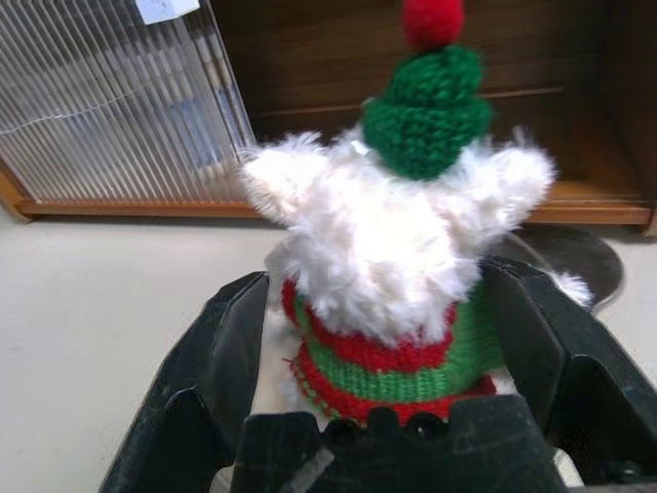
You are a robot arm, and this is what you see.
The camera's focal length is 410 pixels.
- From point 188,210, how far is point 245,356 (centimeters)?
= 24.6
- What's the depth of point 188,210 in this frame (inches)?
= 12.3
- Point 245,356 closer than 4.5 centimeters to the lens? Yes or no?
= no
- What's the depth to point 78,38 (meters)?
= 0.276
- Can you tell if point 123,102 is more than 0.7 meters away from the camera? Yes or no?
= no
